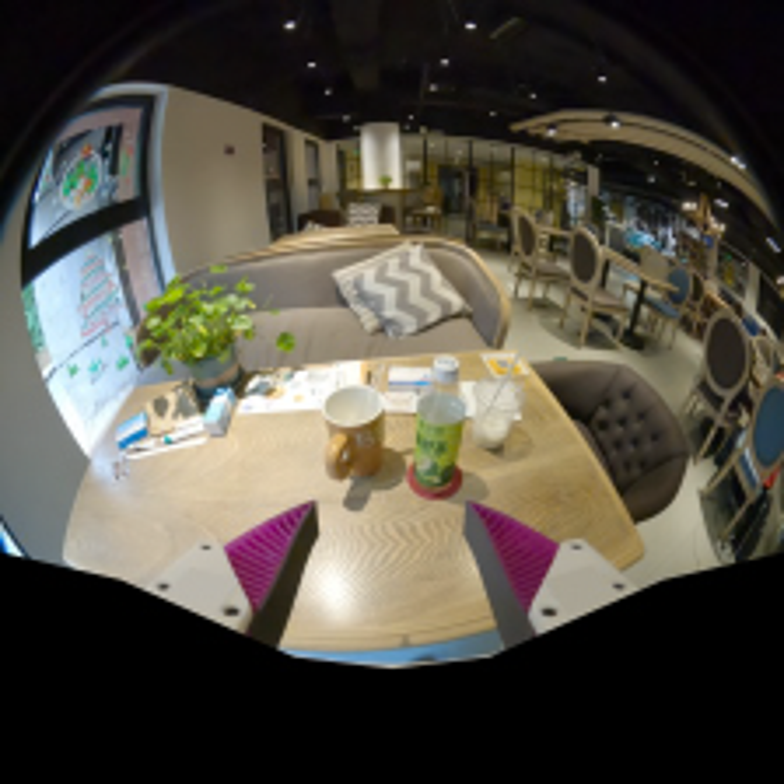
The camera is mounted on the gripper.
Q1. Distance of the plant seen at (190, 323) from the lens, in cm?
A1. Roughly 52.8 cm.

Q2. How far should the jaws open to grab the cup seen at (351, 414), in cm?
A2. About 7.4 cm across.

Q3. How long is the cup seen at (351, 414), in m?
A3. It measures roughly 0.134 m.

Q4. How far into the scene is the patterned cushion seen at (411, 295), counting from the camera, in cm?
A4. The camera is 130.5 cm from the patterned cushion seen at (411, 295).

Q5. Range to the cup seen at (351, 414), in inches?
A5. Maybe 18.6 in.

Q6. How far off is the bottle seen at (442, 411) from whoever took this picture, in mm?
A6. About 366 mm.

